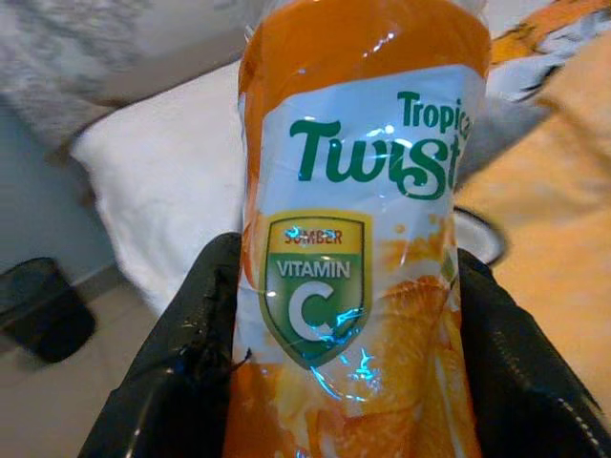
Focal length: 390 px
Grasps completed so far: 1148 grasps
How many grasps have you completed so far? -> I have completed 1148 grasps so far.
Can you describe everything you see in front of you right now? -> A Tropical Twist drink bottle with an orange cap end and a white label fills the middle of the view, between two dark gripper fingers. Behind it, out of focus, are white and orange-yellow fabrics that look like bedding. A dark container stands on a light floor at the left.
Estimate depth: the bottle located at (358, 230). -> 61 mm
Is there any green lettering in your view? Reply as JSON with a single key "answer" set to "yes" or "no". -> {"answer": "yes"}
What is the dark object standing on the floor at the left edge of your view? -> It looks like a small black bin or container, though it is blurry.
